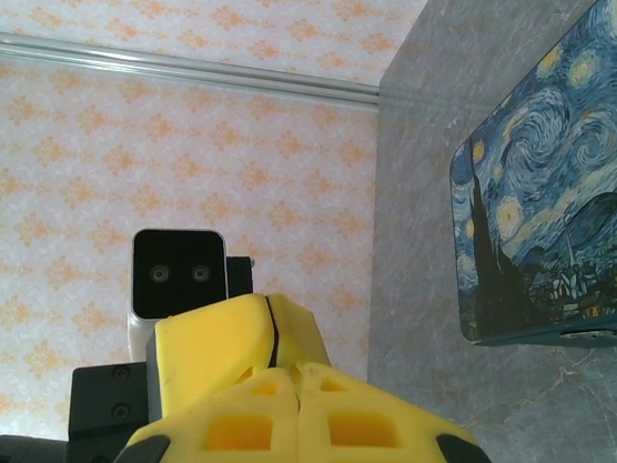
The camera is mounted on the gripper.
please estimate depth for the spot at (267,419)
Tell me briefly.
The estimated depth of the spot at (267,419) from the camera is 7.1 centimetres.
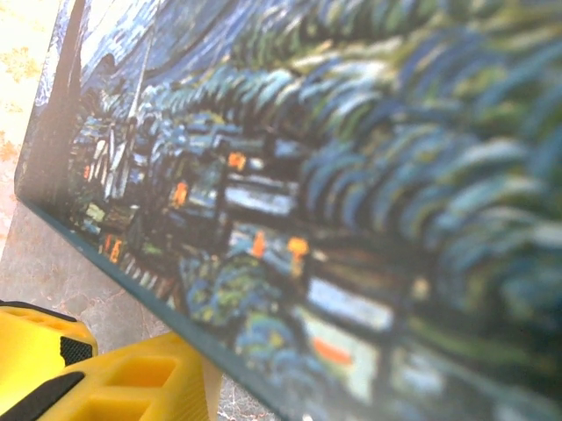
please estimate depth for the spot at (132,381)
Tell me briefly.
The estimated depth of the spot at (132,381) from the camera is 7.2 centimetres.
